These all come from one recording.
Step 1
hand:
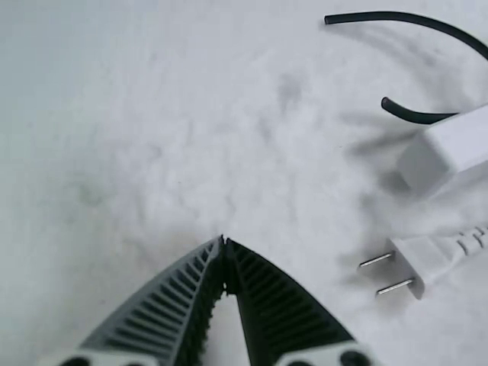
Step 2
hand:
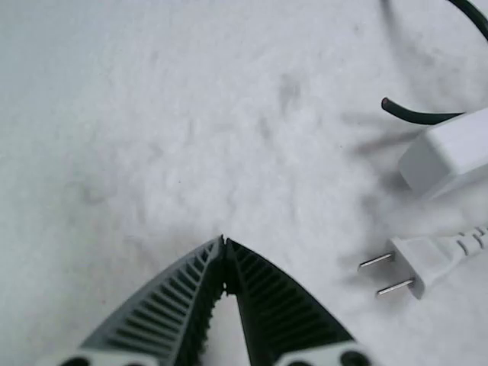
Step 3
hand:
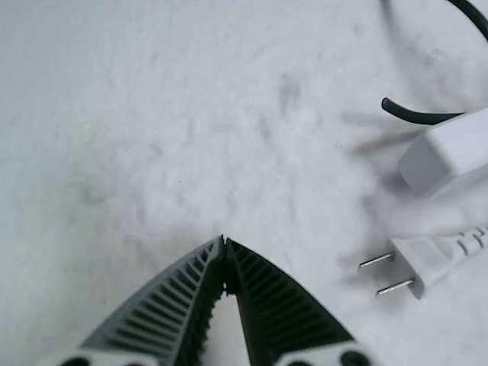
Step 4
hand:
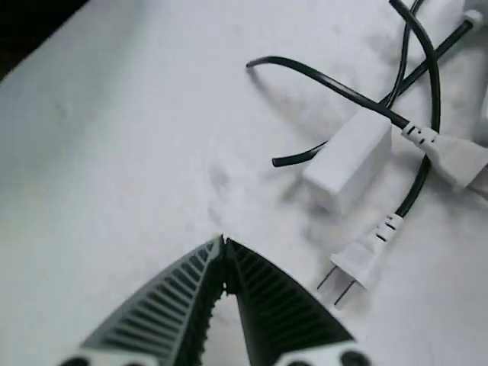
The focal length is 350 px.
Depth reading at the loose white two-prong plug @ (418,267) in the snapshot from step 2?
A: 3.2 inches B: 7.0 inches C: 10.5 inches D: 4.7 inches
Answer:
D
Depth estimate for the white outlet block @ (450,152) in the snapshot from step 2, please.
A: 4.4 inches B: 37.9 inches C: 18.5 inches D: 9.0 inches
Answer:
A
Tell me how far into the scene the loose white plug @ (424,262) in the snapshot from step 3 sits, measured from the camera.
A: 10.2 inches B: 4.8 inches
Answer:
B
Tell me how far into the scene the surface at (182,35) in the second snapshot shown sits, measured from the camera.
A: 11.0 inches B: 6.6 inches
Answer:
B
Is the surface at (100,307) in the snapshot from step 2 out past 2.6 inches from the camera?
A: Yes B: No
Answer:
A
